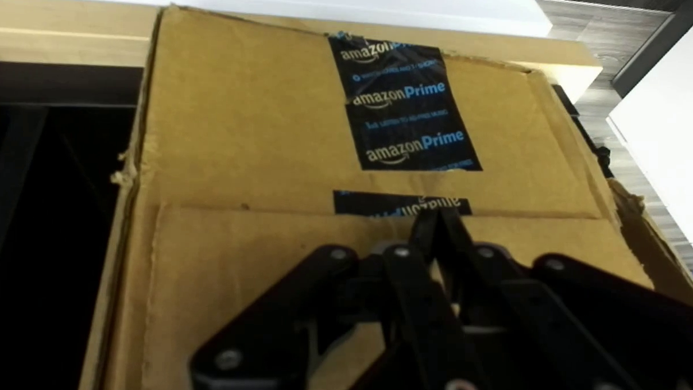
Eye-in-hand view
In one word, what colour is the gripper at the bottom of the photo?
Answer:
Black
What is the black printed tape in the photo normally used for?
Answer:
It is normally used to seal packages shut.
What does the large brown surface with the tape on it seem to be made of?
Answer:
It seems to be made of cardboard.
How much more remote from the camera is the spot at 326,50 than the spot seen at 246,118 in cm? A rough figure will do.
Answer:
~4 cm
